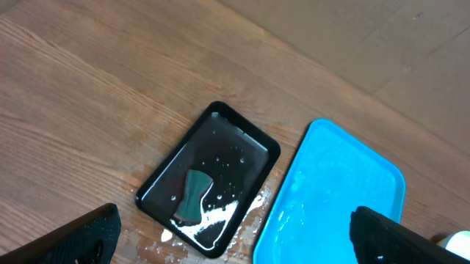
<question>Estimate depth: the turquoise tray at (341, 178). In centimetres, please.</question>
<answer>58.8 cm</answer>
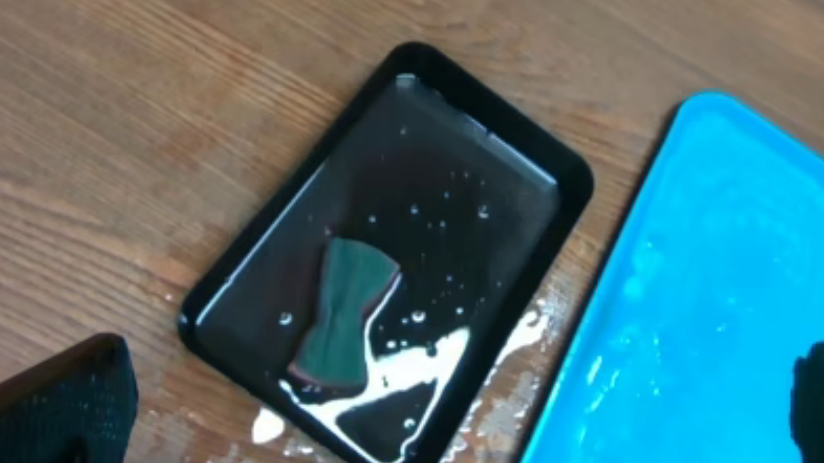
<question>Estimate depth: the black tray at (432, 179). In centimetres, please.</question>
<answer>52.3 cm</answer>
